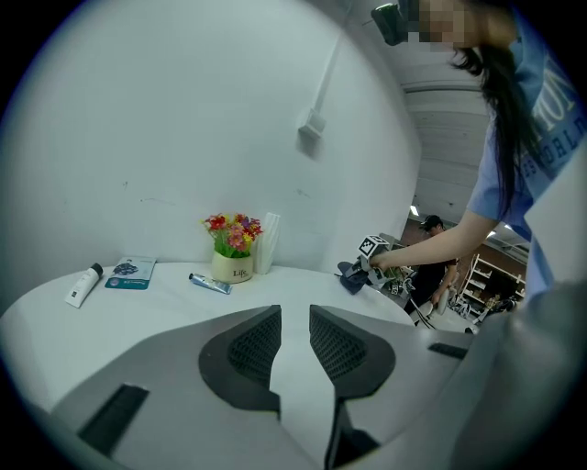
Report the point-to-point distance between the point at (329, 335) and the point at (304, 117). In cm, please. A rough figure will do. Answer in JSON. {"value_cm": 61}
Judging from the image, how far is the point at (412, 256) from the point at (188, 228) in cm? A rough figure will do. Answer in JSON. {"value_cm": 66}
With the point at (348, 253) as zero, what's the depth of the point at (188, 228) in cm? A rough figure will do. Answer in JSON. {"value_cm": -56}
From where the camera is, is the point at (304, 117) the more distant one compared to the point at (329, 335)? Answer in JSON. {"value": true}
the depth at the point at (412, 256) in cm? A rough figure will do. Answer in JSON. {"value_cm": 33}
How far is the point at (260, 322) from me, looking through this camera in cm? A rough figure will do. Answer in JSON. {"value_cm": 8}
